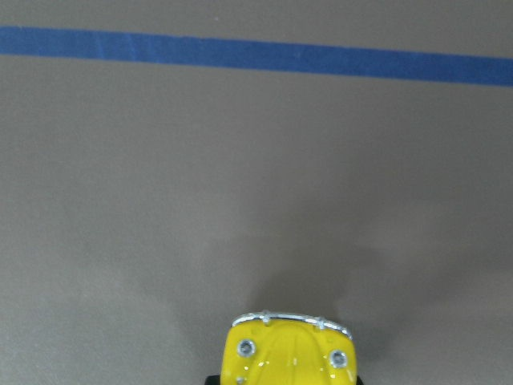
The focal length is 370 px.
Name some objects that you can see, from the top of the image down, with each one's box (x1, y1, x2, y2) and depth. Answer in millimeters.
blue tape strip: [0, 26, 513, 87]; 135 mm
yellow toy car: [205, 311, 363, 385]; 127 mm

